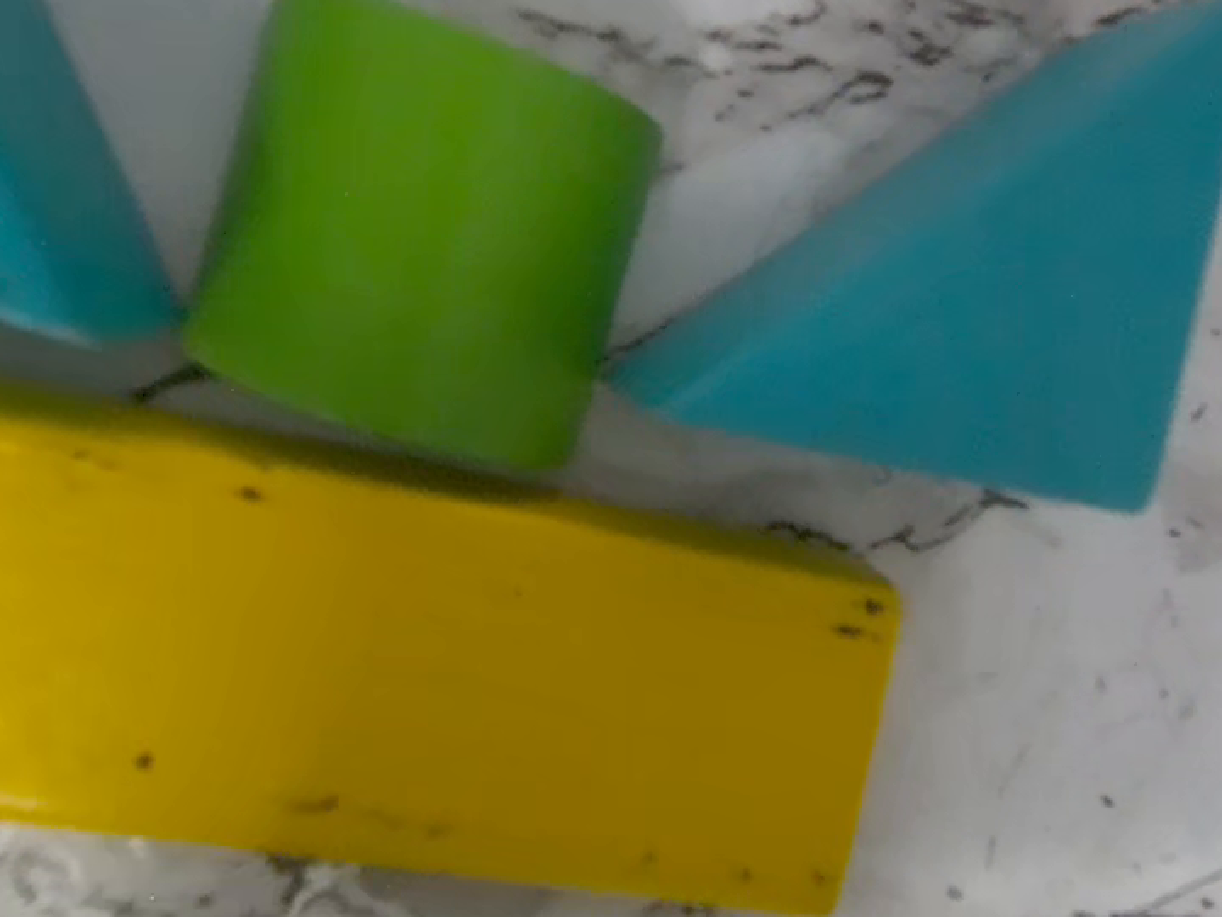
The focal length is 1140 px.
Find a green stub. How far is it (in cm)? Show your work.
Pixel: (442, 179)
Edges: (231, 176), (619, 284)
Size in pixels = √((619 - 231)² + (284 - 176)²) = 403 px
Physical size ≈ 3.2 cm
Distance from the camera = focal length · physical size / size in pixels = 1140 · 3.2 / 403 = 9.1 cm
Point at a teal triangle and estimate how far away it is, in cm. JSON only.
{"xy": [963, 333], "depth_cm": 8.5}
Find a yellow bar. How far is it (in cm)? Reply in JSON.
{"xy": [92, 617], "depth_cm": 8.5}
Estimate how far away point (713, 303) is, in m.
0.106
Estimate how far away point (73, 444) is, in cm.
8.4
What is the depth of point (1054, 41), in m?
0.116
